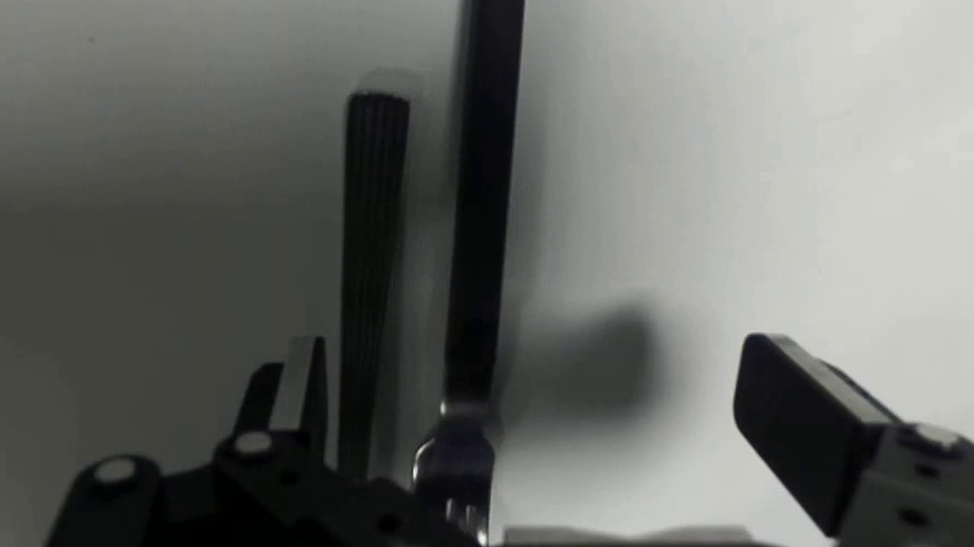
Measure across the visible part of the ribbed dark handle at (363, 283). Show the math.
Real size ≈ 1.3 cm
Endpoints: (341, 282), (396, 285)
Size in pixels = sqrt((396 - 341)^2 + (285 - 282)^2) = 55 px
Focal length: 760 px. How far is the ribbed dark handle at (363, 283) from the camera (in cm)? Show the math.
Distance from the camera = focal length * real size / size in pixels = 760 * 1.3 / 55 = 18.0 cm
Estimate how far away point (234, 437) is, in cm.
11.6
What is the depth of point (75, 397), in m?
0.184
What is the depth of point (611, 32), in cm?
16.4
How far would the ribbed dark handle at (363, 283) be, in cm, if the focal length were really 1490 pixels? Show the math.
Distance from the camera = focal length * real size / size in pixels = 1490 * 1.3 / 55 = 35.2 cm
